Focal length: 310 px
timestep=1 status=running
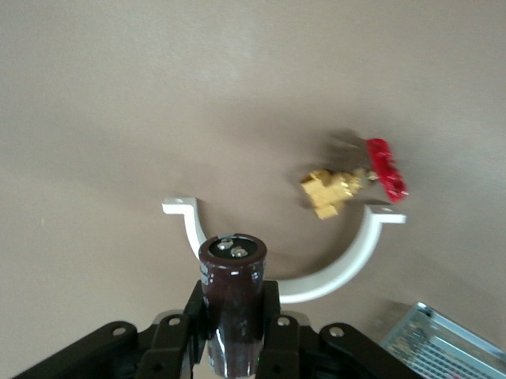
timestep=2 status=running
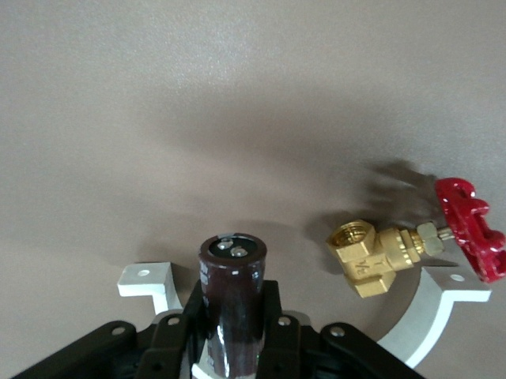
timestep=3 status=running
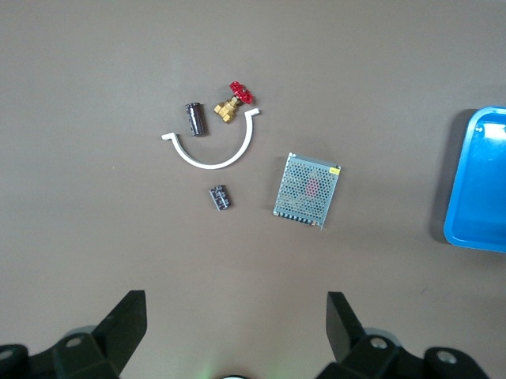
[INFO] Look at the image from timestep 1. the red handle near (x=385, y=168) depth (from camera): 8.4 inches.
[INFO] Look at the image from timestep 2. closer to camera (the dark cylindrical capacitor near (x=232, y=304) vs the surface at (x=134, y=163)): The dark cylindrical capacitor near (x=232, y=304).
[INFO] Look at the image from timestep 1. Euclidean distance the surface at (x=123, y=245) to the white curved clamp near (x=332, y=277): 7.8 inches.
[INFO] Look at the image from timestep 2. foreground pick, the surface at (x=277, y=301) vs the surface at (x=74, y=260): The surface at (x=277, y=301).
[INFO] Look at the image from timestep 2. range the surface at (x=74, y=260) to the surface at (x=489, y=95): 9.8 inches.
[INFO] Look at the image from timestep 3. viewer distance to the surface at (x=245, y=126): 24.1 inches.
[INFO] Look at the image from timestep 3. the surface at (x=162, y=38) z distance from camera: 23.4 inches.
